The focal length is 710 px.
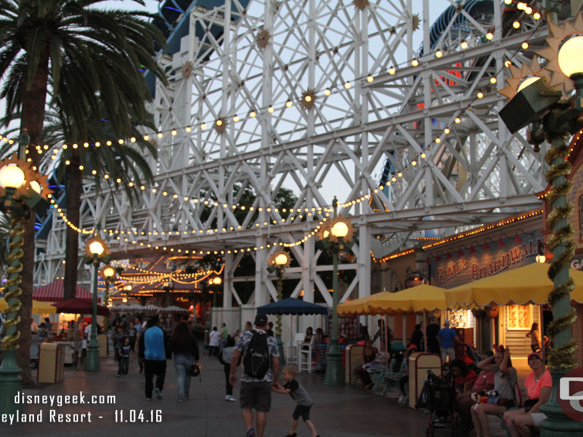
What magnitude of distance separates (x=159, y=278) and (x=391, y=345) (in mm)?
30317

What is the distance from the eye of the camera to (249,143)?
1490 inches

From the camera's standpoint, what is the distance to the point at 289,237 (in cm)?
3394

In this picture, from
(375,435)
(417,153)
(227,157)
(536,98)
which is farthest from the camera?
(227,157)

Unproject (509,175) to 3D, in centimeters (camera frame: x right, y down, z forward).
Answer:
(789, -156, 2587)

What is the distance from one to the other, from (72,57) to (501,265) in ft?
51.5

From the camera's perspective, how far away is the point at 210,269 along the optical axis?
47.1 m

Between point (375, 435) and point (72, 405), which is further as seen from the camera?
point (72, 405)

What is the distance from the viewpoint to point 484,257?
26.7 meters

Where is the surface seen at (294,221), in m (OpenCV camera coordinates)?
(0.13, 0.13, 35.34)

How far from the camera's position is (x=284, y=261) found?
2739 centimetres

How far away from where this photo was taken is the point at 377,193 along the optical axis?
29.1 m

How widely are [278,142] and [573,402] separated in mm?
30601

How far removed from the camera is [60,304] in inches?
1039

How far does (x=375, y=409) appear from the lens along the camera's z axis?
1399 centimetres

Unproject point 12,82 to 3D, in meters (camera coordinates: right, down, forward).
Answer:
(-8.06, -3.94, 20.61)

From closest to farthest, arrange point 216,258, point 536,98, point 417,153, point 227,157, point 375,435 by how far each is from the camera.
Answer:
point 536,98
point 375,435
point 417,153
point 227,157
point 216,258

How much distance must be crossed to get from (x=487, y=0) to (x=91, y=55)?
3542cm

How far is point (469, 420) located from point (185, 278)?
36.4m

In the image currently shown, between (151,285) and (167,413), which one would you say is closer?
(167,413)

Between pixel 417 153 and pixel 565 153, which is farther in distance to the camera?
pixel 417 153

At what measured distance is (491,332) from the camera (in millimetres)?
27434

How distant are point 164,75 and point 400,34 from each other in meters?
13.4
